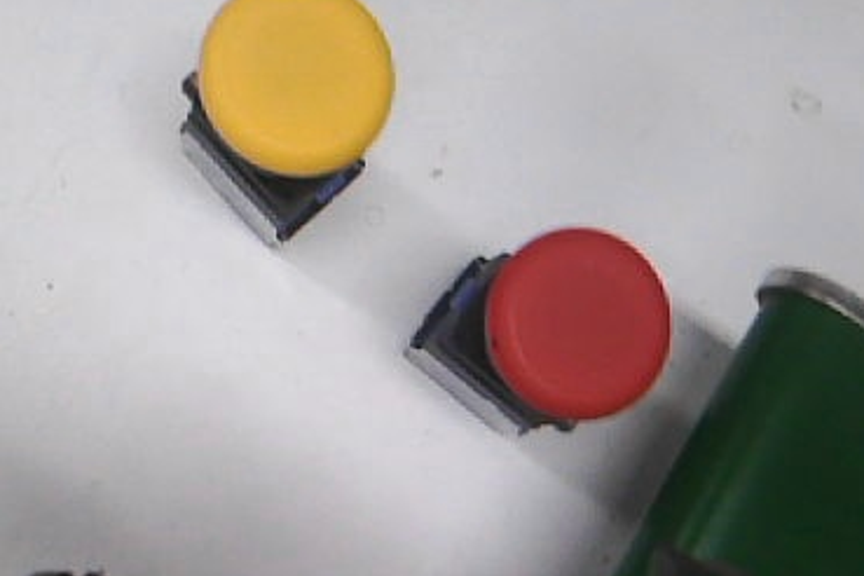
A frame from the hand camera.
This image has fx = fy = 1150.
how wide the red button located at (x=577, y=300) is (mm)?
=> 38 millimetres
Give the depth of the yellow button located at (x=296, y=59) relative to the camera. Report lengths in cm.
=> 22.5 centimetres
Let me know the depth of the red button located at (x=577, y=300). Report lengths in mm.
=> 233 millimetres
